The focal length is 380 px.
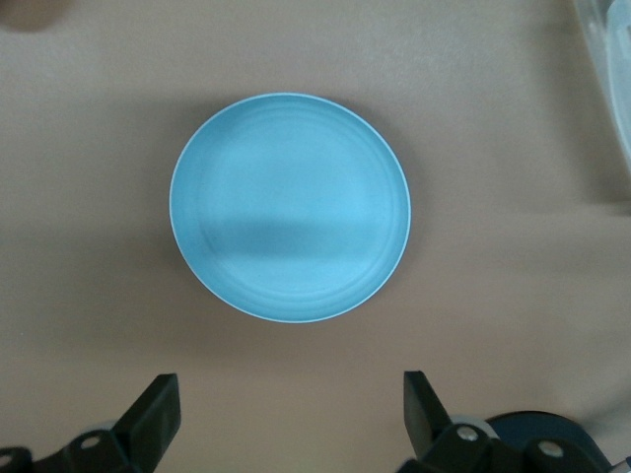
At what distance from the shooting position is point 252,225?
34.2 centimetres

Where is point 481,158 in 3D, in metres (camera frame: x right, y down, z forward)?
(0.134, -0.066, 0.311)

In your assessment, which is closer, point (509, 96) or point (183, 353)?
point (509, 96)

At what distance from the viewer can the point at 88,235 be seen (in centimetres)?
35.8

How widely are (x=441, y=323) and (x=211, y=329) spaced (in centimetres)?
23.0

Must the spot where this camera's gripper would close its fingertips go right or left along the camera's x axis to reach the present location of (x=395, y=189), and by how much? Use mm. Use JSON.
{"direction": "right", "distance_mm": 75}

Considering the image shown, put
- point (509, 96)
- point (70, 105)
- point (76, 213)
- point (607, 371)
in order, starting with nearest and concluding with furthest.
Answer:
point (509, 96)
point (70, 105)
point (76, 213)
point (607, 371)

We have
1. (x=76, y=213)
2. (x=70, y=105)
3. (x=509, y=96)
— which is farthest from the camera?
(x=76, y=213)

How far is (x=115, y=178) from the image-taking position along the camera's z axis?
33.6 centimetres

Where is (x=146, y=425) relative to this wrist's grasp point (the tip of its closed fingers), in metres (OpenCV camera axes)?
(-0.044, 0.000, -0.044)

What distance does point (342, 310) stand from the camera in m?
0.35

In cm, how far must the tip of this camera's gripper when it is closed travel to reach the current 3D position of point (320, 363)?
24.3

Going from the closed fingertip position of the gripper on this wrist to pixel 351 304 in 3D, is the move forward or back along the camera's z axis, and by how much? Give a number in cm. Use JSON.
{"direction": "forward", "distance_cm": 18.4}

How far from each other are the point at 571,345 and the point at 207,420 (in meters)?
0.39

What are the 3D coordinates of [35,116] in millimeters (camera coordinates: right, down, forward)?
(-240, -103, 320)

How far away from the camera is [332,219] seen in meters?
0.34

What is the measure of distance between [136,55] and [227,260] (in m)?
0.18

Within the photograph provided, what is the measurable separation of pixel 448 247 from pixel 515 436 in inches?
8.41

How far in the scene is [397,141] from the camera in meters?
0.31

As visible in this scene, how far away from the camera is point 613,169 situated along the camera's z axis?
1.010 feet

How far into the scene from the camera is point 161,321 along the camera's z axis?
0.39 meters

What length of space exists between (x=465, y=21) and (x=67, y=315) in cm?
45.4

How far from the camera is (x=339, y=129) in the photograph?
307 millimetres

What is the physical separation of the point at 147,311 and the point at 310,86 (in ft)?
0.89

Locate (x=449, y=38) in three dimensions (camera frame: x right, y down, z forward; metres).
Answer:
(0.097, -0.148, 0.281)

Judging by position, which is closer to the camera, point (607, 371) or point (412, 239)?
point (412, 239)

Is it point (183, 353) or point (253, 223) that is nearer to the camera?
point (253, 223)
